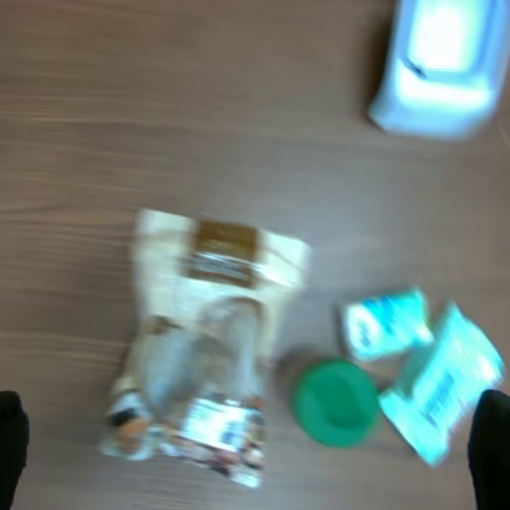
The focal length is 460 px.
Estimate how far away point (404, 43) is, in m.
0.391
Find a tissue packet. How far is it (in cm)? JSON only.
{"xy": [454, 370], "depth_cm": 41.6}
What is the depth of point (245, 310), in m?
0.408
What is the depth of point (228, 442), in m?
0.397
